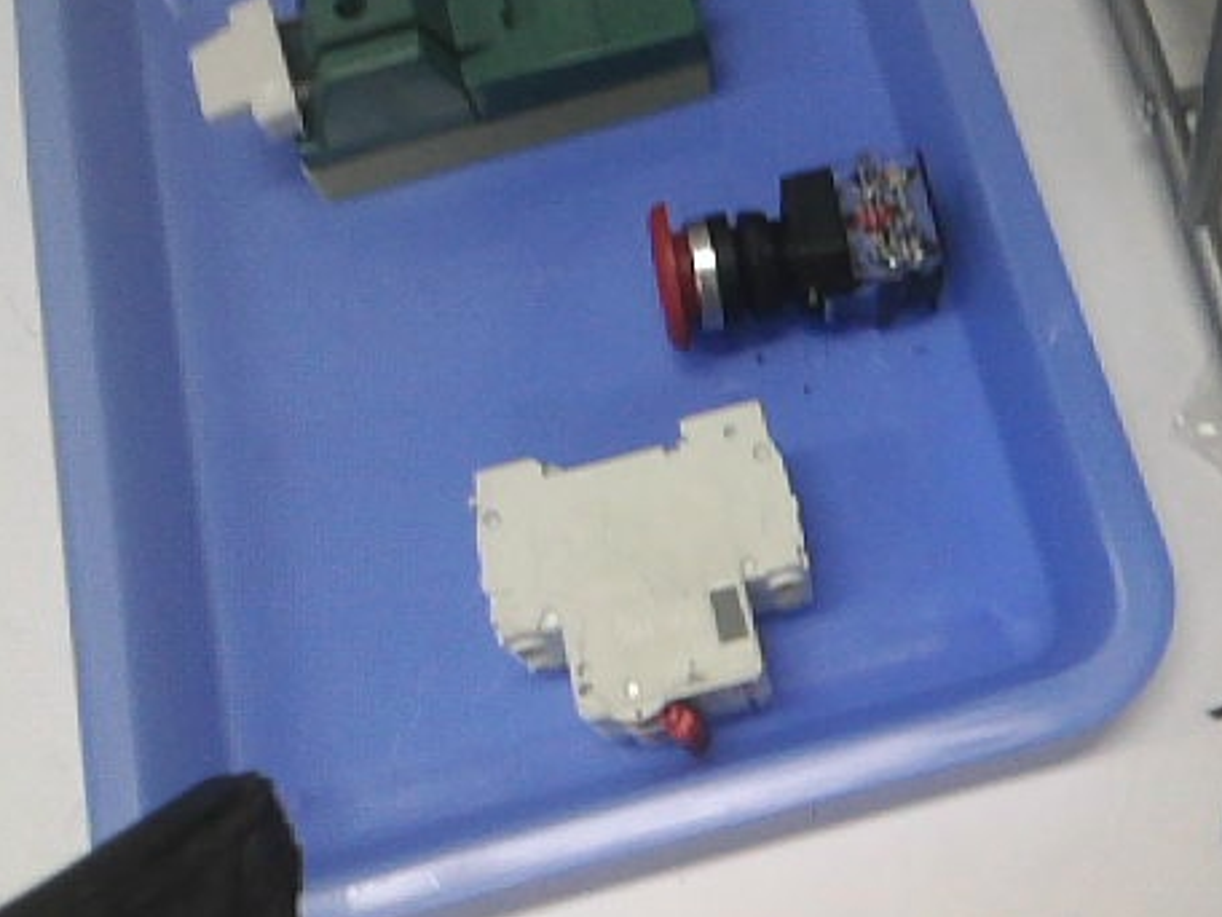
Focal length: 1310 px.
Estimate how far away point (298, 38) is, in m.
0.361
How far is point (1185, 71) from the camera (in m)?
0.375
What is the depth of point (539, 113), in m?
0.375
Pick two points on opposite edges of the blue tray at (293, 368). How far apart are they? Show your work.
Actual size ≈ 26.3 cm
Edges: (61, 462), (1096, 367)
Size in pixels = √((1096 - 61)² + (462 - 367)²) = 1039 px
